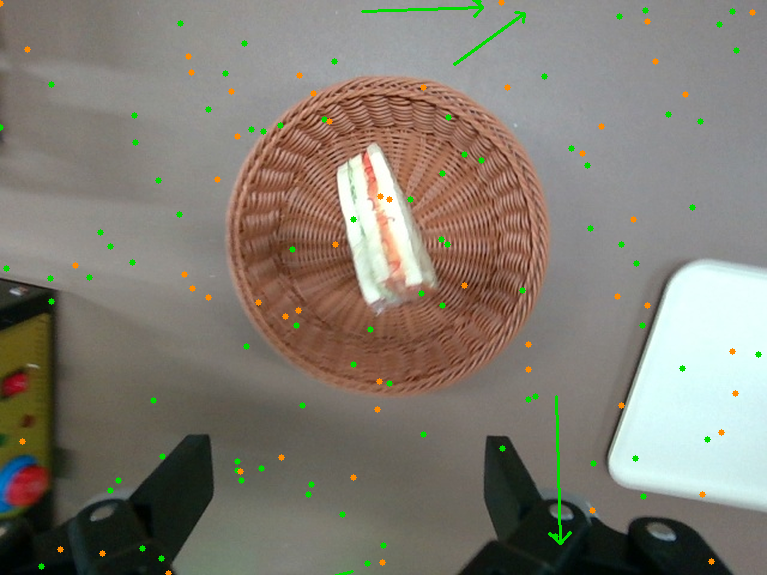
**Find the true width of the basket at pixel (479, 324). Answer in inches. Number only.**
11.4

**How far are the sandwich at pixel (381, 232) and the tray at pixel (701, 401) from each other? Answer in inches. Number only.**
16.1

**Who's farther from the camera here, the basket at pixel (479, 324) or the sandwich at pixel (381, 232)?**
basket

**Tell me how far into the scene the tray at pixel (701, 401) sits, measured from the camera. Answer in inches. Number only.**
19.8

